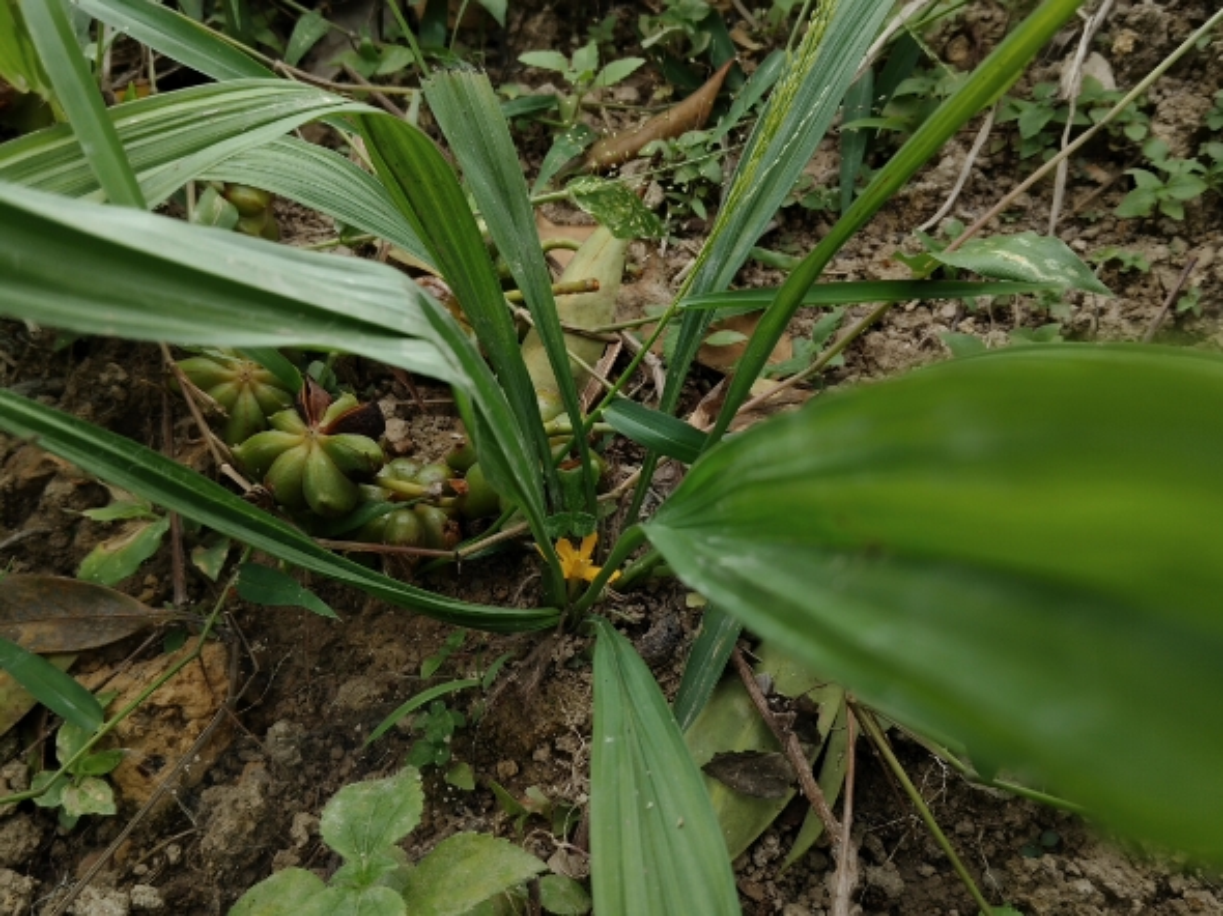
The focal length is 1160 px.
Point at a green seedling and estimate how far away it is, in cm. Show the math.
Location: (581, 73)
Endpoints: (523, 63), (643, 63)
Span in pixels = 643 - 523 = 120 px
Actual span ≈ 5.2 cm
Depth = focal length · actual span / span in pixels = 1160 · 5.2 / 120 = 50.3 cm
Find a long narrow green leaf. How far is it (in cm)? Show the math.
Location: (479, 303)
Endpoints: (401, 121), (558, 585)
Span in pixels = √((558 - 401)² + (585 - 121)²) = 490 px
Actual span ≈ 14.4 cm
Depth = focal length · actual span / span in pixels = 1160 · 14.4 / 490 = 34.1 cm
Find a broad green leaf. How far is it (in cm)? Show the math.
Location: (513, 245)
Endpoints: (459, 71), (571, 510)
Span in pixels = √((571 - 459)² + (510 - 71)²) = 453 px
Actual span ≈ 14.5 cm
Depth = focal length · actual span / span in pixels = 1160 · 14.5 / 453 = 37.1 cm
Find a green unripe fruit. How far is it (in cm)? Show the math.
Location: (239, 392)
Endpoints: (185, 359), (272, 413)
Span in pixels = √((272 - 185)² + (413 - 359)²) = 102 px
Actual span ≈ 3.6 cm
Depth = focal length · actual span / span in pixels = 1160 · 3.6 / 102 = 40.9 cm
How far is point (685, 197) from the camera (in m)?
0.49
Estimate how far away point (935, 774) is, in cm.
36.1
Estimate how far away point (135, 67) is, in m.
0.52
